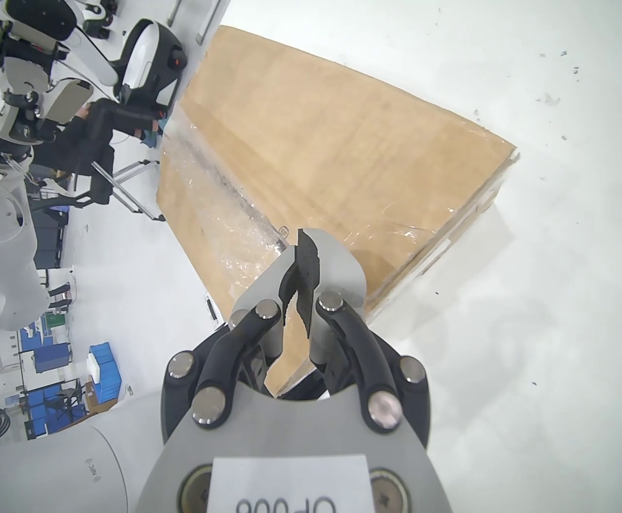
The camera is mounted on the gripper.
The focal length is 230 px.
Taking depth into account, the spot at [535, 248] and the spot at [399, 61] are 0.266 m apart.
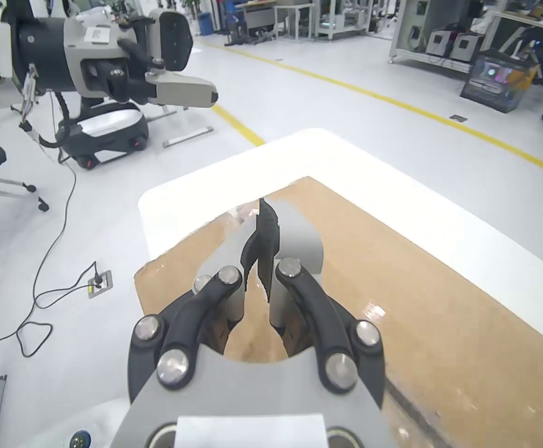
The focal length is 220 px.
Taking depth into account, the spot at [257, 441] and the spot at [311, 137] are 0.709 m apart.
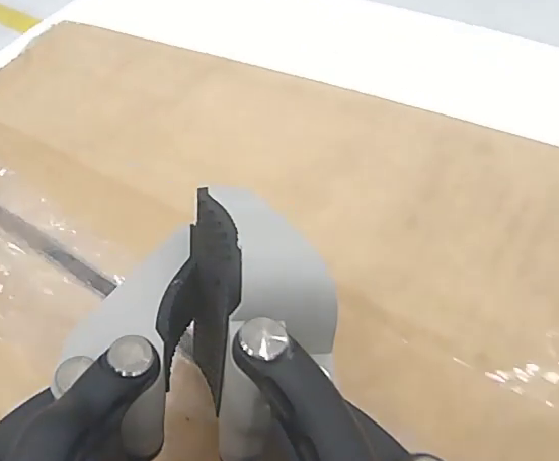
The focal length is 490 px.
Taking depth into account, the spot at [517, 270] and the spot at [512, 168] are 0.040 m apart.
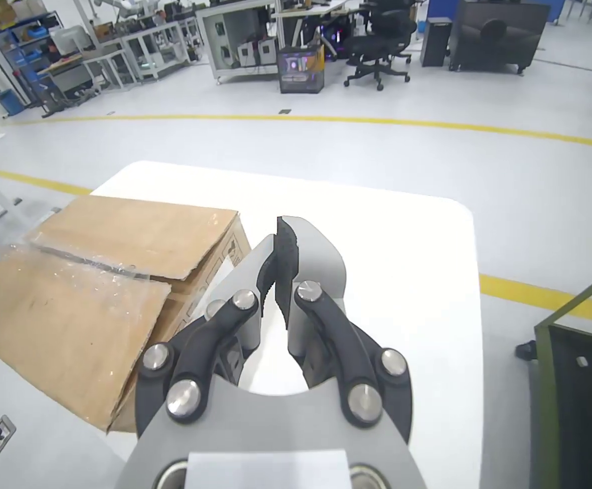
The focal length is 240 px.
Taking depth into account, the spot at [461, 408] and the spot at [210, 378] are 0.348 m apart.
